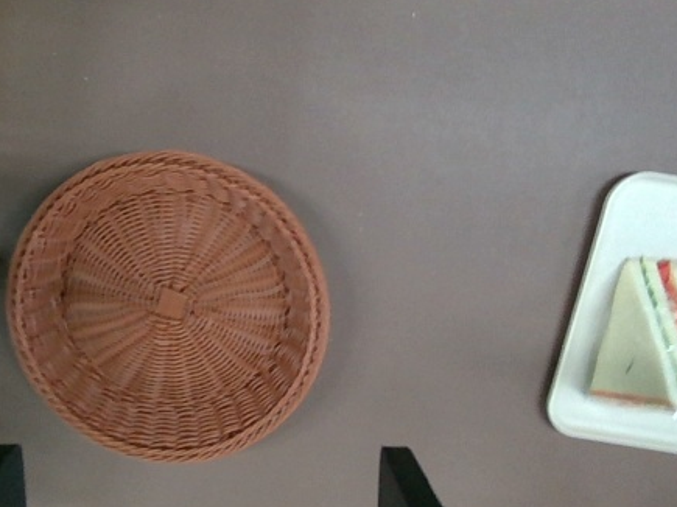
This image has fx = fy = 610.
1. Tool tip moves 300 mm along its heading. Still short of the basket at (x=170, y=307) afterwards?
Yes.
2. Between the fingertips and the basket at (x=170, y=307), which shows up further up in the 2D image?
The basket at (x=170, y=307).
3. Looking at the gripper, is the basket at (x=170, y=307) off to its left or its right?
left
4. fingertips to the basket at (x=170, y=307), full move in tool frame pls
Left by 64 mm, down by 62 mm, forward by 414 mm.
